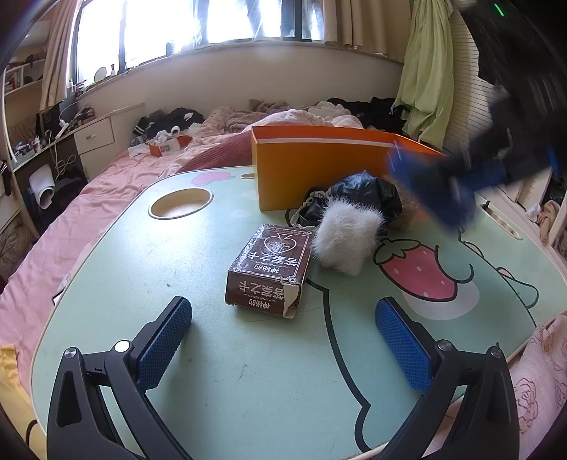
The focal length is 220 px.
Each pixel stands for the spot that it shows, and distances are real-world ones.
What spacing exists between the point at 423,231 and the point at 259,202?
0.533ft

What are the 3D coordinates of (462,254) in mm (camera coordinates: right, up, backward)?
(170, -18, -155)

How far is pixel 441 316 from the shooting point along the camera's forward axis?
0.109 metres

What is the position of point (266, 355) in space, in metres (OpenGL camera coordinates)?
(-0.008, -0.061, -0.099)

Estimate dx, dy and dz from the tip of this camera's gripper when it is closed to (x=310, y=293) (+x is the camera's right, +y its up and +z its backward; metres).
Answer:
(0.017, -0.001, -0.002)

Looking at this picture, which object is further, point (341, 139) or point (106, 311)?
point (341, 139)

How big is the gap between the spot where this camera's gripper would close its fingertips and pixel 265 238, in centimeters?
3.5

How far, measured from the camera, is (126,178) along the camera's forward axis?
2.225 feet

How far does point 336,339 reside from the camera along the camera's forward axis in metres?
0.106

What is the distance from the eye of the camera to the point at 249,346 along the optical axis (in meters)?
0.103

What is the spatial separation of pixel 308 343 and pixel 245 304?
0.039 m

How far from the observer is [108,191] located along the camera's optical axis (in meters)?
0.610

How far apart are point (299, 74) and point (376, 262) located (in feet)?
4.198

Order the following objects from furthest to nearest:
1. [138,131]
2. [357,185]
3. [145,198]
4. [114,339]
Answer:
[138,131], [145,198], [357,185], [114,339]

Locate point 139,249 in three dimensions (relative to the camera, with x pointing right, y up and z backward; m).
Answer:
(-0.122, -0.012, -0.157)

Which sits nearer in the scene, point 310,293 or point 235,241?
point 310,293

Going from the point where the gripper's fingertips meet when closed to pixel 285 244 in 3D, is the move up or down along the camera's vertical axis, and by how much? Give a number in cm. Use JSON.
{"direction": "up", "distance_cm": 3.0}

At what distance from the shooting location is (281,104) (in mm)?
1073

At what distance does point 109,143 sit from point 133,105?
29.3 centimetres

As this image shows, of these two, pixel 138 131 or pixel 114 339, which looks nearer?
pixel 114 339

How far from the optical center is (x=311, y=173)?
0.597 feet

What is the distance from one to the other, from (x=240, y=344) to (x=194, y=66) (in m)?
1.414

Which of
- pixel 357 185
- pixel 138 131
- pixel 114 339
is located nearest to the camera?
pixel 114 339

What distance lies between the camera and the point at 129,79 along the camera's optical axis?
0.847m

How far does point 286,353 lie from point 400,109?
1298mm

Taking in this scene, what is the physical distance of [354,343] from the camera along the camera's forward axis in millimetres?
103

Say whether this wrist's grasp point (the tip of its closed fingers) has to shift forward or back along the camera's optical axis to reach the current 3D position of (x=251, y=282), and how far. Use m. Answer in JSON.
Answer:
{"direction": "back", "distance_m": 0.022}
